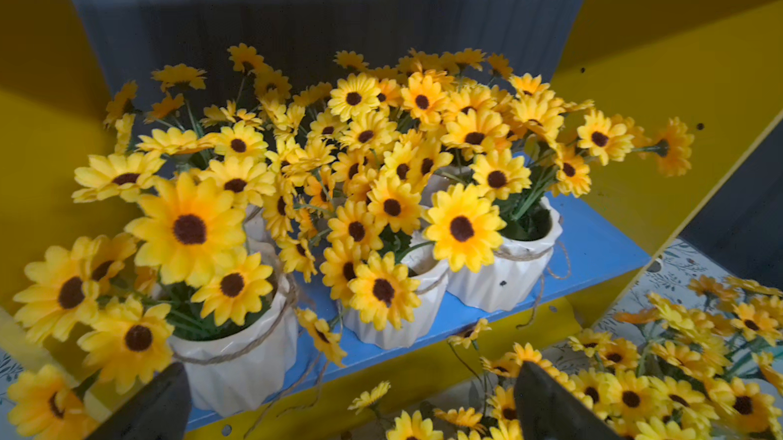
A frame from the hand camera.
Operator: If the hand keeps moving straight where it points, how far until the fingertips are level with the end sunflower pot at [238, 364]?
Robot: 7 cm
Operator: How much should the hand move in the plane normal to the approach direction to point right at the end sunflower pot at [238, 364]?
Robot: Left by 7 cm; down by 9 cm
